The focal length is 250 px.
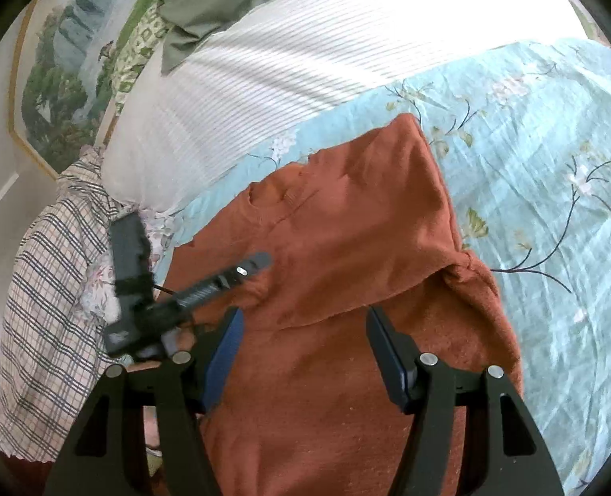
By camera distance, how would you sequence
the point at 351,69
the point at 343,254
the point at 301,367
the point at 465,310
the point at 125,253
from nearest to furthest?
the point at 465,310 < the point at 125,253 < the point at 301,367 < the point at 343,254 < the point at 351,69

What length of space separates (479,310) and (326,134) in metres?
0.364

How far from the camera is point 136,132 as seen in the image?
18.26 inches

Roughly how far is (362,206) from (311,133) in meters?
0.235

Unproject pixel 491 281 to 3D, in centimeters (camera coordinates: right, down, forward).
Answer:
(11.1, 2.0, 11.4)

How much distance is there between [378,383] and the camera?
14.0 centimetres

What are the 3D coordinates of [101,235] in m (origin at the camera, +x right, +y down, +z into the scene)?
(-0.714, -0.044, 0.640)

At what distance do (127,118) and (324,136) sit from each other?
1.723 feet

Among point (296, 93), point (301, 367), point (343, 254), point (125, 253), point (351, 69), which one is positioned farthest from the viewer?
point (296, 93)

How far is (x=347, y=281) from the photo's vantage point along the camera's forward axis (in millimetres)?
219

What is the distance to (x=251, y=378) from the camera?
226 millimetres

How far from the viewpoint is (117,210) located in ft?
2.310

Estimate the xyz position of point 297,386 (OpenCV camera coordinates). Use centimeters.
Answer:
(-0.6, 11.9, 18.6)

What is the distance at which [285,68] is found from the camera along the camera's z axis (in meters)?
0.357

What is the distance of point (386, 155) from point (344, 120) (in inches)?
6.74

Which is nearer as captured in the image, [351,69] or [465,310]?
[465,310]

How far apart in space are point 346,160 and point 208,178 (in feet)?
1.374

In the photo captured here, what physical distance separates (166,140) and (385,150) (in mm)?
503

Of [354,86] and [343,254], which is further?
[354,86]

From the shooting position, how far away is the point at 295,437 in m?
0.153

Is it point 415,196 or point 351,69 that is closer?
point 415,196

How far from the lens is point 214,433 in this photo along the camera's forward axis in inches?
7.87

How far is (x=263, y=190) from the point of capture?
0.379 metres
